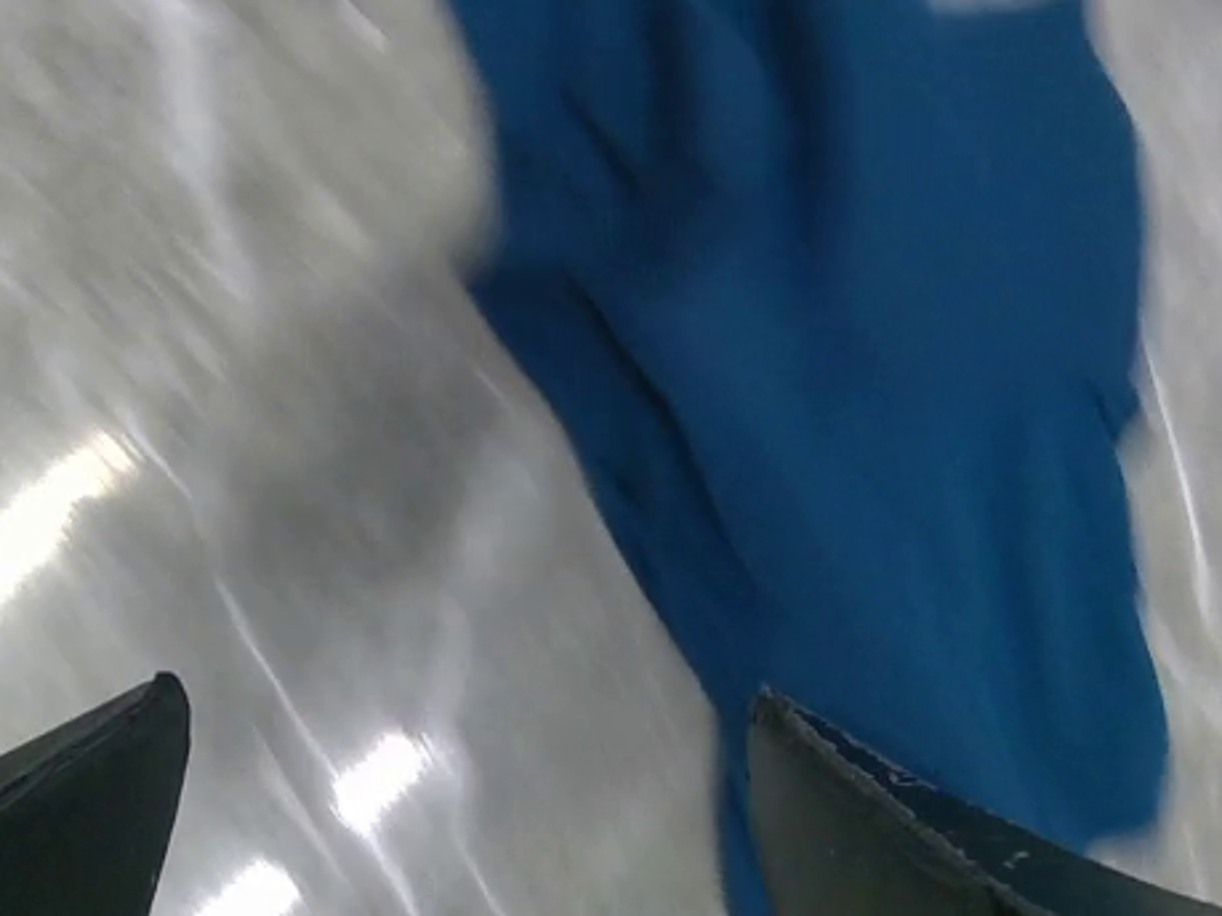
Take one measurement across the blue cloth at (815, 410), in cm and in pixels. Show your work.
Actual span ~ 15.3 cm
Endpoints: (572, 439), (1130, 373)
Span in pixels = sqrt((1130 - 572)**2 + (439 - 373)**2) = 562 px
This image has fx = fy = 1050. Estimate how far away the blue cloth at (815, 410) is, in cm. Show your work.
Distance from the camera = focal length * actual span / span in pixels = 1050 * 15.3 / 562 = 28.6 cm
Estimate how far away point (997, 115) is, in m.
0.267
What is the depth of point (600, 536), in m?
0.282
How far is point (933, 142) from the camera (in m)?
0.262
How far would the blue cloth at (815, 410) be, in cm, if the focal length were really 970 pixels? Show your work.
Distance from the camera = focal length * actual span / span in pixels = 970 * 15.3 / 562 = 26.4 cm
